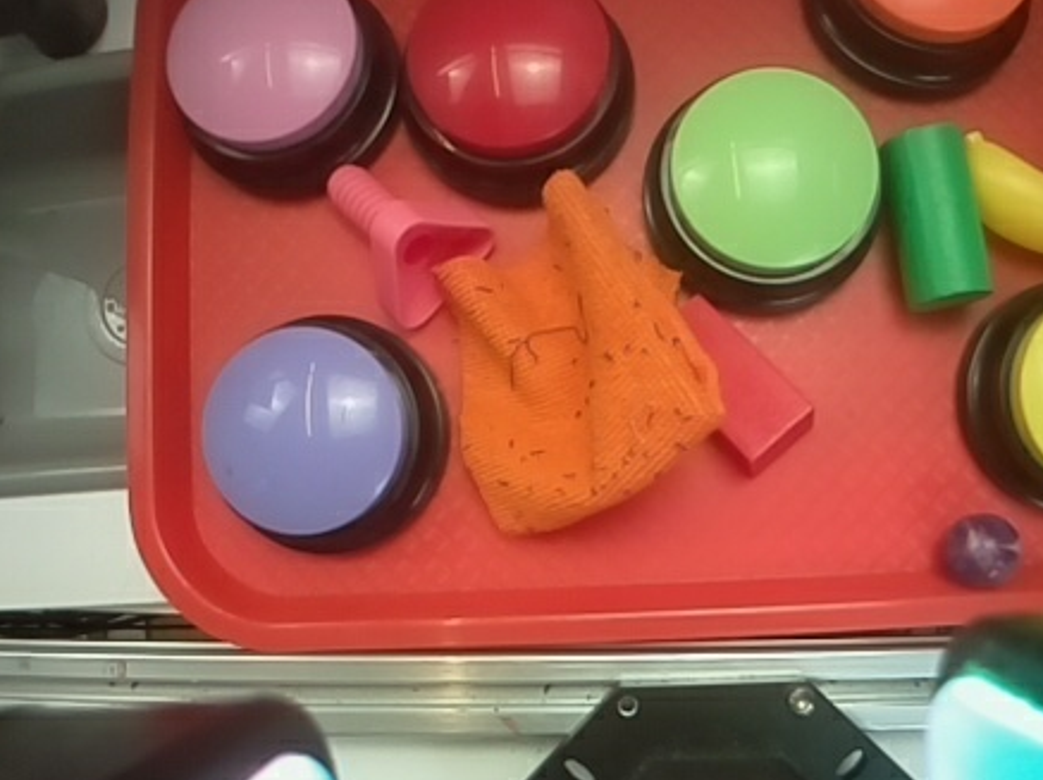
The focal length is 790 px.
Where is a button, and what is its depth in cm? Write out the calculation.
Pixel: (507, 46)
Endpoints: (404, 66), (621, 66)
Apparent span = 621 - 404 = 217 px
Physical span ~ 7.4 cm
Distance from the camera = focal length * physical span / apparent span = 790 * 7.4 / 217 = 26.9 cm
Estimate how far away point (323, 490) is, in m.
0.257
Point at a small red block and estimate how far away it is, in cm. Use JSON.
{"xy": [748, 394], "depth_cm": 27.3}
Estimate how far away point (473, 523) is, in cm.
28.9
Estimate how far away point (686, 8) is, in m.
0.294
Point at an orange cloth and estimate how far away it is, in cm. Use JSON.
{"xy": [574, 370], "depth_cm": 26.6}
